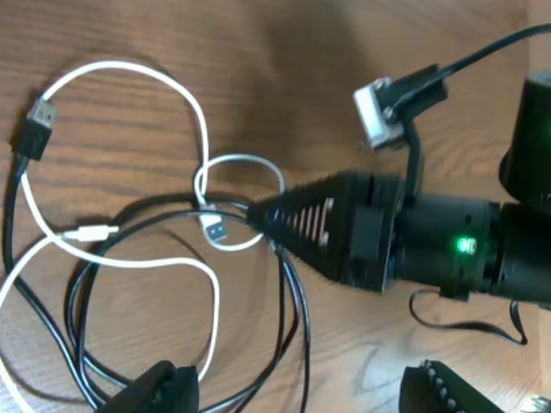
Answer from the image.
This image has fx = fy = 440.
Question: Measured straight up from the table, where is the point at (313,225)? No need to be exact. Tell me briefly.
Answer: Its height is 10 cm.

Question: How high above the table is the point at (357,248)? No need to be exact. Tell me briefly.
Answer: It's 14 cm up.

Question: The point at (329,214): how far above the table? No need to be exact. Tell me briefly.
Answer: Its height is 11 cm.

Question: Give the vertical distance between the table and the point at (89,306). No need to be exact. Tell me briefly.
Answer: Its height is 0 cm.

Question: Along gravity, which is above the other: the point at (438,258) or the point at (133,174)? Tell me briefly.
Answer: The point at (438,258) is higher.

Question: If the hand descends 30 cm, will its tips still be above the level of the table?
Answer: No

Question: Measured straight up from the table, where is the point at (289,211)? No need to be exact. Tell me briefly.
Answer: Its height is 8 cm.

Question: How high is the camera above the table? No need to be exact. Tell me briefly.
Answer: It's 29 cm up.

